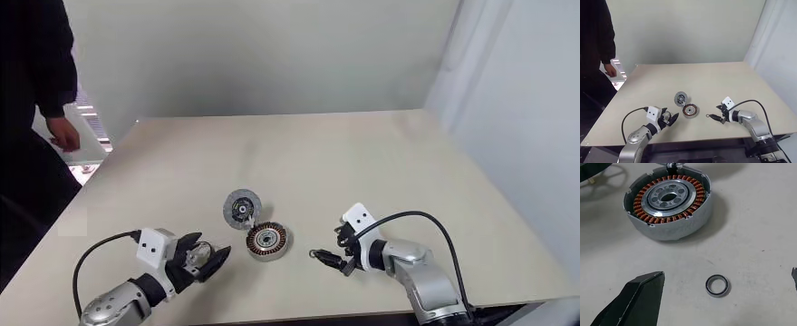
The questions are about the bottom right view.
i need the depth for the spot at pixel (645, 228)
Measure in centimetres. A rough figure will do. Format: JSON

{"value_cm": 19}

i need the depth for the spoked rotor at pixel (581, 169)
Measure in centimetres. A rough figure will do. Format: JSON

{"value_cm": 25}

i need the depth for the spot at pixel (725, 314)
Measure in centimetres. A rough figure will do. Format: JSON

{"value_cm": 15}

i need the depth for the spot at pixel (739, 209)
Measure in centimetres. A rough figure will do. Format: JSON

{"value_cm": 22}

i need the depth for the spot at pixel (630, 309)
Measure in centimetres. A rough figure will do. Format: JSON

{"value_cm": 7}

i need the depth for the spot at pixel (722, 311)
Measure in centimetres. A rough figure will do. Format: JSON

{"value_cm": 15}

